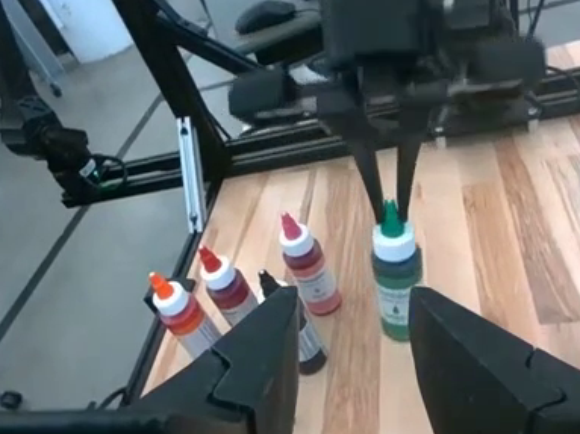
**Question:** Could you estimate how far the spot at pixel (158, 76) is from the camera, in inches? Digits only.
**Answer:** 24.0

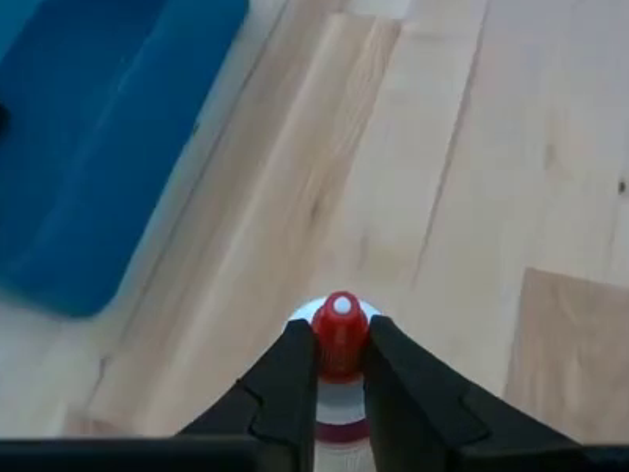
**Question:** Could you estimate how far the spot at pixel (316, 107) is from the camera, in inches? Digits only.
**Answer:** 10.9

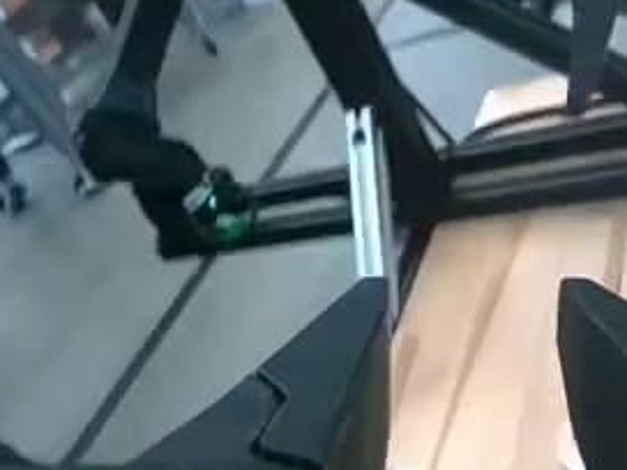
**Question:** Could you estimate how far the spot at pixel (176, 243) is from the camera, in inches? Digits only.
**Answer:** 27.2

